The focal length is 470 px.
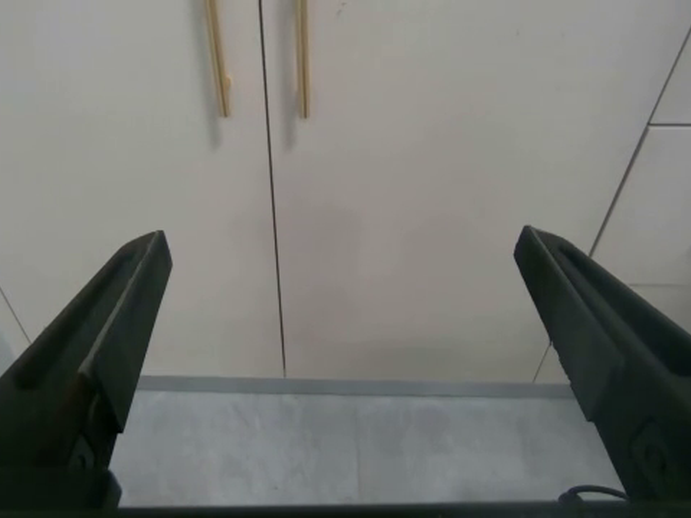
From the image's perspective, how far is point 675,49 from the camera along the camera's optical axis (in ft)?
1.502

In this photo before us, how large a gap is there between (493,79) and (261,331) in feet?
1.396

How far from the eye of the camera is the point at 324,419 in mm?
805

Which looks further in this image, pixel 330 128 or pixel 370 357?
pixel 370 357

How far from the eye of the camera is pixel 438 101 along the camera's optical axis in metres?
0.472

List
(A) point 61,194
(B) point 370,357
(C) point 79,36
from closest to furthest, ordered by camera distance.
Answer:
1. (C) point 79,36
2. (A) point 61,194
3. (B) point 370,357

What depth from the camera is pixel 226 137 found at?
0.480 meters

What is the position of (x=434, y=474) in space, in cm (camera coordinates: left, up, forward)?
(-13.9, -34.5, 75.0)

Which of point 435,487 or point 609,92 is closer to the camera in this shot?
point 609,92

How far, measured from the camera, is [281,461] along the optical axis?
0.747 m

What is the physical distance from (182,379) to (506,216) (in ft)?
1.775

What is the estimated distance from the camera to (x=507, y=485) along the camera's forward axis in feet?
2.436

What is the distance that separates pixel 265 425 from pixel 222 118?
537mm

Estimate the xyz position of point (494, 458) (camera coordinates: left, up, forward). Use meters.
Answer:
(-0.242, -0.328, 0.776)

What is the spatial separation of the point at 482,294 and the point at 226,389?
0.424 meters

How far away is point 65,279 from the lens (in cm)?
58.5

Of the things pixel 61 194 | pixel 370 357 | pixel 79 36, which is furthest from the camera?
pixel 370 357

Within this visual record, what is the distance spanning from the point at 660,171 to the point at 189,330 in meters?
0.611

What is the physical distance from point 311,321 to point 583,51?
43.6 centimetres

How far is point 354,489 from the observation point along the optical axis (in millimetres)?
720

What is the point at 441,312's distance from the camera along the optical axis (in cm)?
64.9

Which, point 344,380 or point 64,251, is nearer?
point 64,251

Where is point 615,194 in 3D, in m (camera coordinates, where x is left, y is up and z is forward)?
(-0.304, 0.072, 0.549)
